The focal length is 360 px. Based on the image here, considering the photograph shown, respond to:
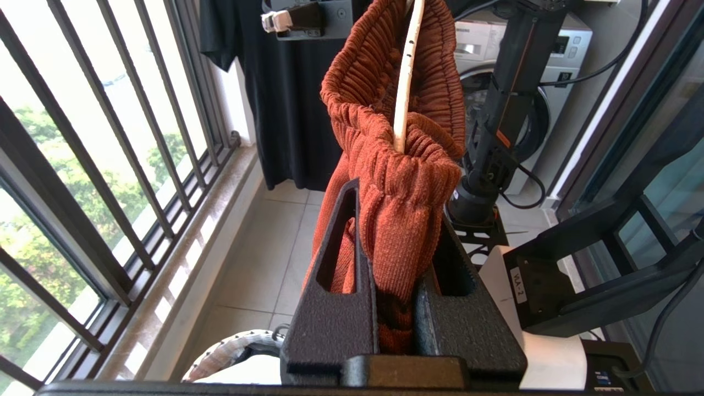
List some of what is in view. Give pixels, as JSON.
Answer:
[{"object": "washing machine", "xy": [483, 43]}, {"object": "laundry basket", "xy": [230, 352]}]

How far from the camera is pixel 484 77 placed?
1.192 meters
